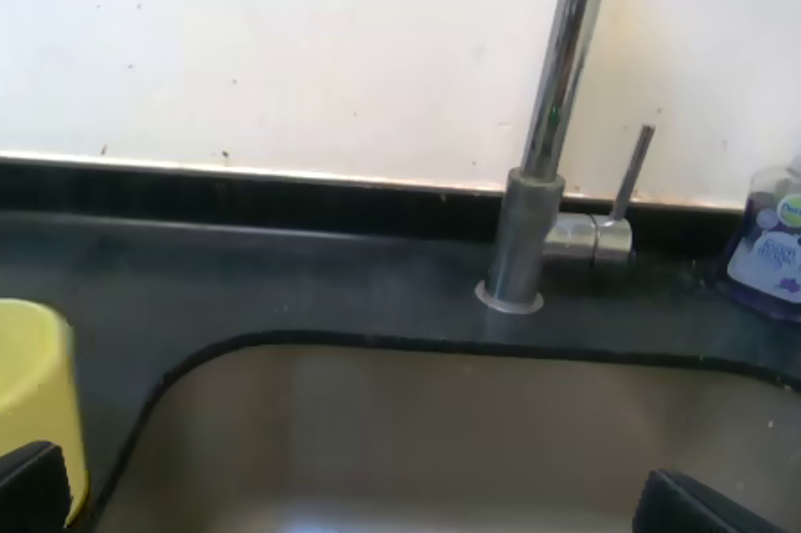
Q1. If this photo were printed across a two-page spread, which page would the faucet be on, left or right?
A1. right

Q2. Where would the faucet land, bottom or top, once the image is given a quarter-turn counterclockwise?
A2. top

